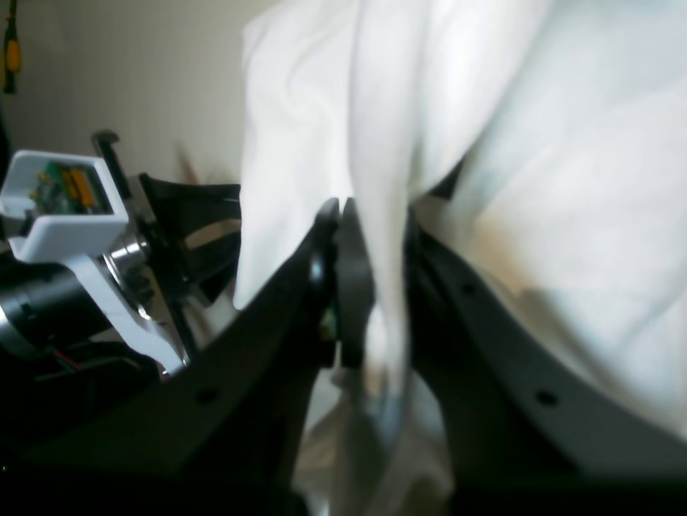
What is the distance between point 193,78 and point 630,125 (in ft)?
1.07

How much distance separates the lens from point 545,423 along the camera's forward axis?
0.05 meters

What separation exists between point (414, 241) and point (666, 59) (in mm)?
117

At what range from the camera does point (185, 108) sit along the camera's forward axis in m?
0.35

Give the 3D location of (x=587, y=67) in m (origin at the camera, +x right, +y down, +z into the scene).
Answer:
(0.089, -0.070, 0.136)

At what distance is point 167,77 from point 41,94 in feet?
1.19

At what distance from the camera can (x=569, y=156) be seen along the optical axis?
0.469ft

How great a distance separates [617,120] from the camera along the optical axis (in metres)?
0.14

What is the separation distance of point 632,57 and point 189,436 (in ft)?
0.56

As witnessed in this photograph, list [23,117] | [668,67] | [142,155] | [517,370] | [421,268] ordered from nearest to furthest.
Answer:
[517,370] → [421,268] → [668,67] → [142,155] → [23,117]

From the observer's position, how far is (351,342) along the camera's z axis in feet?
0.32

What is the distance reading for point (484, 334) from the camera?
0.224 ft

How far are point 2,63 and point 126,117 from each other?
1.676 ft

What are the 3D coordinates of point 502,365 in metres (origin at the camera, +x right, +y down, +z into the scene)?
(0.026, 0.017, 0.061)

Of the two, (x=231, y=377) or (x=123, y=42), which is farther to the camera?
(x=123, y=42)

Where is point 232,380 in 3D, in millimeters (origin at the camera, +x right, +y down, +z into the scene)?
(-17, 19, 63)

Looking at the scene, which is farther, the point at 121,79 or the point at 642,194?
the point at 121,79

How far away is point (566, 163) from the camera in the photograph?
144 millimetres

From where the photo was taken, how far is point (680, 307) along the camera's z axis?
13.9 cm

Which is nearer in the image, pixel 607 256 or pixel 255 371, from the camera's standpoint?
pixel 255 371

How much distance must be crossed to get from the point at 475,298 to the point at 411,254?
22 millimetres

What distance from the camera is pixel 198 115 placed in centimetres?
33.9

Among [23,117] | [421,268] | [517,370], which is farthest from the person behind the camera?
[23,117]
